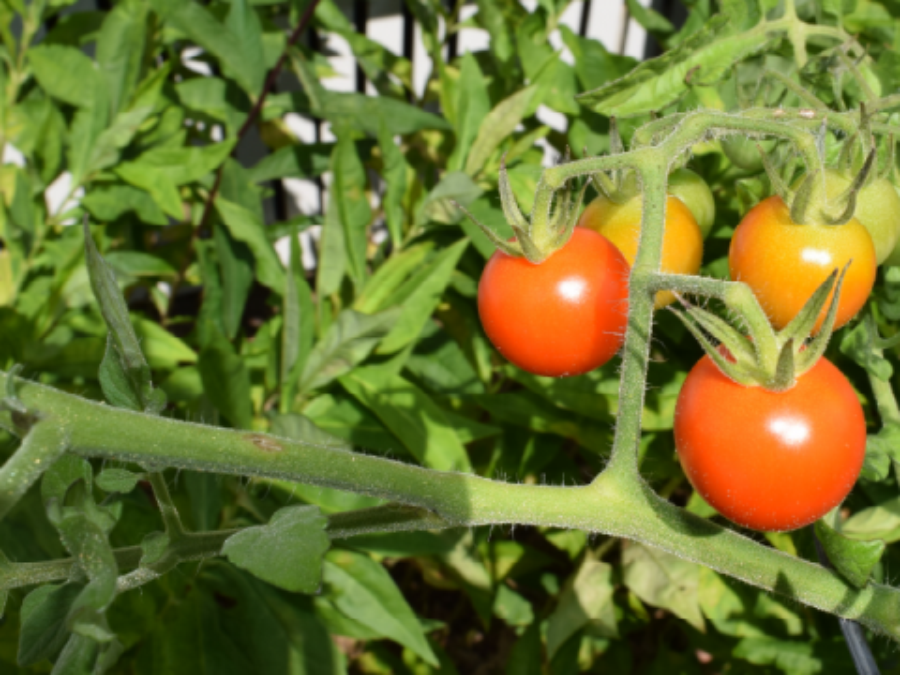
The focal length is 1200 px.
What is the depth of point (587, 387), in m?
0.269
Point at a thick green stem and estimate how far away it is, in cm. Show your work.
Position in the image: (640, 321)
Edges: (621, 475), (662, 156)
Span in pixels = √((662 − 621)² + (475 − 156)²) = 322 px
Real span ≈ 5.0 cm
Depth = focal length × real span ÷ span in pixels = 1200 × 5.0 ÷ 322 = 18.6 cm
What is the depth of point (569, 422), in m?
0.281
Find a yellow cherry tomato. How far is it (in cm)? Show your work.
Position in the image: (799, 261)
Edges: (732, 244), (874, 280)
Span in pixels = √((874 − 732)² + (280 − 244)²) = 146 px
Real span ≈ 2.4 cm
Depth = focal length × real span ÷ span in pixels = 1200 × 2.4 ÷ 146 = 19.7 cm
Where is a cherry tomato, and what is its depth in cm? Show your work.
Position in the image: (771, 445)
Edges: (675, 434), (863, 456)
Span in pixels = √((863 − 675)² + (456 − 434)²) = 189 px
Real span ≈ 2.9 cm
Depth = focal length × real span ÷ span in pixels = 1200 × 2.9 ÷ 189 = 18.4 cm
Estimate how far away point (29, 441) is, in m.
0.151
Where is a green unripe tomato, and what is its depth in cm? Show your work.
Position in the image: (694, 197)
Edges: (675, 169), (711, 227)
Span in pixels = √((711 − 675)² + (227 − 169)²) = 68 px
Real span ≈ 1.3 cm
Depth = focal length × real span ÷ span in pixels = 1200 × 1.3 ÷ 68 = 22.9 cm
